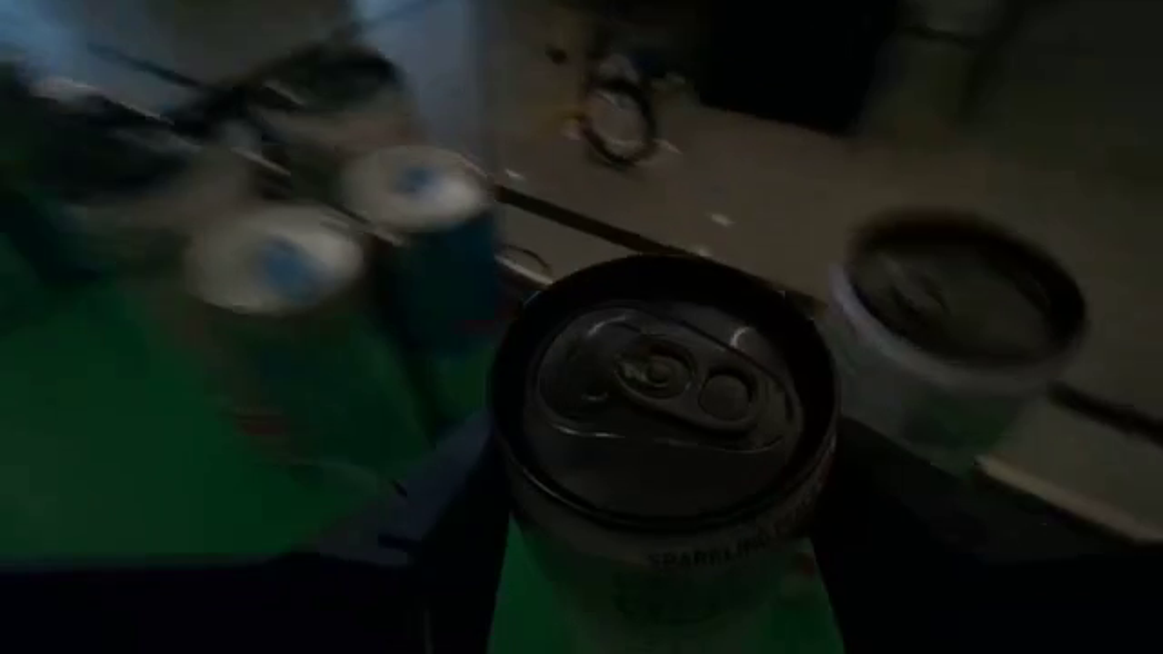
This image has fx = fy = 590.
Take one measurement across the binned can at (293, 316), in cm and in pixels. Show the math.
Actual span ≈ 9.9 cm
Edges: (258, 211), (341, 461)
Span in the image = √((341 - 258)² + (461 - 211)²) = 263 px
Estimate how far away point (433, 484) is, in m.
0.074
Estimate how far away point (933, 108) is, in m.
2.266
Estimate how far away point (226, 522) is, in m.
0.271
